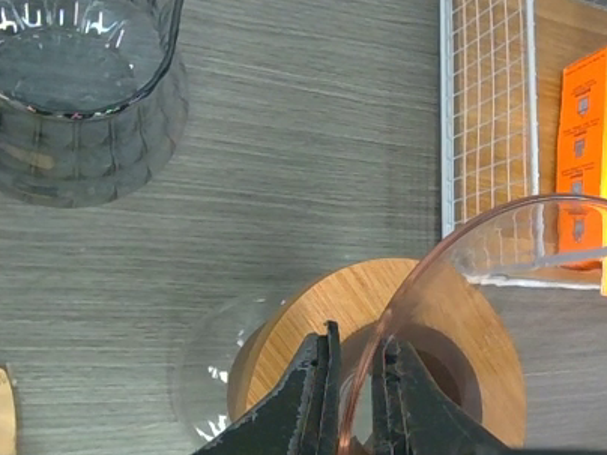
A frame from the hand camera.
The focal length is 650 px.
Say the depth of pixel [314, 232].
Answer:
In camera coordinates, pixel [314, 232] has a depth of 353 mm.
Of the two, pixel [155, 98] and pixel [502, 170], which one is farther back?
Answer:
Comparing pixel [502, 170] and pixel [155, 98], the more distant object is pixel [502, 170].
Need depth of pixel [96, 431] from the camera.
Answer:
Looking through the camera, pixel [96, 431] is about 303 mm away.
